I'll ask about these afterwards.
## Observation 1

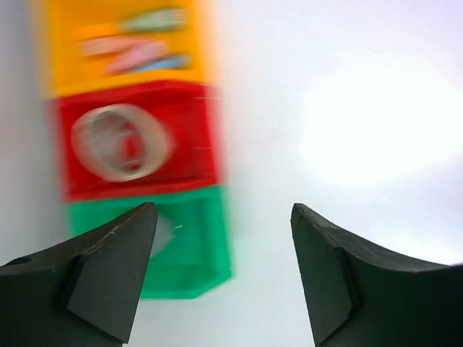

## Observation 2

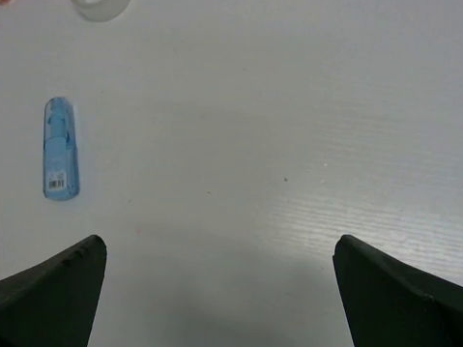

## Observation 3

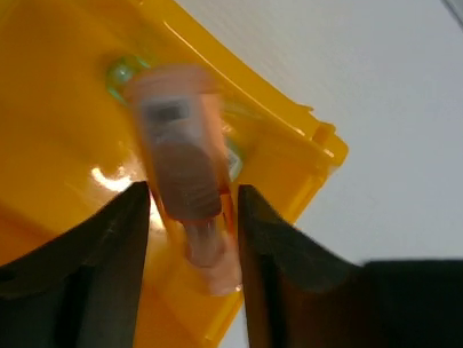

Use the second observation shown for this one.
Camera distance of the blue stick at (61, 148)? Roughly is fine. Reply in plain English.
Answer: Close to 289 mm.
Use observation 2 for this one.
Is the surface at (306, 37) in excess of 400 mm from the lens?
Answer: No
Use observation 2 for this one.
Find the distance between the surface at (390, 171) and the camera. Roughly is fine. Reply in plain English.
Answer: About 252 mm from the camera.
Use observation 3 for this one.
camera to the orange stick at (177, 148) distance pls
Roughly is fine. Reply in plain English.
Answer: It's 128 mm away.
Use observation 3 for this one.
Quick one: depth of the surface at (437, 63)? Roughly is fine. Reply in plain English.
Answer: About 302 mm.
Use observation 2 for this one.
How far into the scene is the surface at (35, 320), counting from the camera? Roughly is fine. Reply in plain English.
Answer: Looks like 90 mm.
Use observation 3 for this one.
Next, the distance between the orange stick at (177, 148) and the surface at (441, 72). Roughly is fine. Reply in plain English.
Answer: roughly 246 mm
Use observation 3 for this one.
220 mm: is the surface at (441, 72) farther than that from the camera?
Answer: Yes
